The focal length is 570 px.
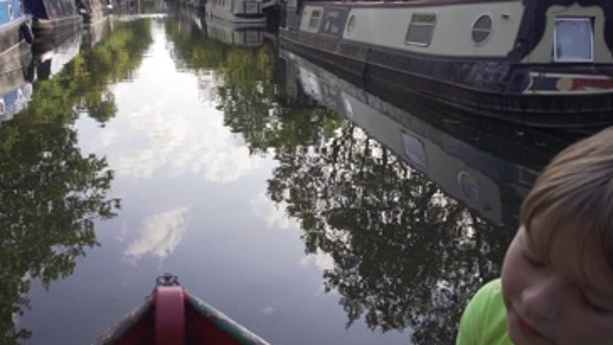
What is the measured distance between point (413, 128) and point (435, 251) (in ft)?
16.9

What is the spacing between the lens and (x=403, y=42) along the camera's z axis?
1440 centimetres

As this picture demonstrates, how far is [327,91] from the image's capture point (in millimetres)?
15379

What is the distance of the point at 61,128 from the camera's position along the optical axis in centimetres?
1078

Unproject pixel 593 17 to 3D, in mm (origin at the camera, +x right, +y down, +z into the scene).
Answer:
(4971, -2714, 10213)

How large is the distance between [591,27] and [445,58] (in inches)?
112

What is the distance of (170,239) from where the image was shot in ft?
20.7

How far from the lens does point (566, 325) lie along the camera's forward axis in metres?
1.07

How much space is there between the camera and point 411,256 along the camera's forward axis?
6.19m

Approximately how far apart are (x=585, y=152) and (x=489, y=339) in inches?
24.7

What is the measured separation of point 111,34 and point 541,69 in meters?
28.1

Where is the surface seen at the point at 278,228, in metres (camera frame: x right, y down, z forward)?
(-0.34, 0.64, 6.77)

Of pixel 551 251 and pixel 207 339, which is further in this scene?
pixel 207 339

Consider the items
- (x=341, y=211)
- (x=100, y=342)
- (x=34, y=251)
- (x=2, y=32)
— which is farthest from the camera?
(x=2, y=32)

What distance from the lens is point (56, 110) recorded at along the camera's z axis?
40.7ft

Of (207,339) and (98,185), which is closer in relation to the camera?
(207,339)

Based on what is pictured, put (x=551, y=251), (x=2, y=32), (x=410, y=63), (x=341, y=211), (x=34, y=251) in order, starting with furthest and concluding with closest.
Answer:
1. (x=2, y=32)
2. (x=410, y=63)
3. (x=341, y=211)
4. (x=34, y=251)
5. (x=551, y=251)

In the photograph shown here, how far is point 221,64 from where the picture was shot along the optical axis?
20.7 m

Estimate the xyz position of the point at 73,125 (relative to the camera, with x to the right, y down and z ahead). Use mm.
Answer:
(-4661, -941, 11105)

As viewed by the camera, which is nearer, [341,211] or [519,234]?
[519,234]

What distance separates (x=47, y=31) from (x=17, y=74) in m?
10.7

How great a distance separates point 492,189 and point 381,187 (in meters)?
1.46

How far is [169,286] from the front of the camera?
3057 mm
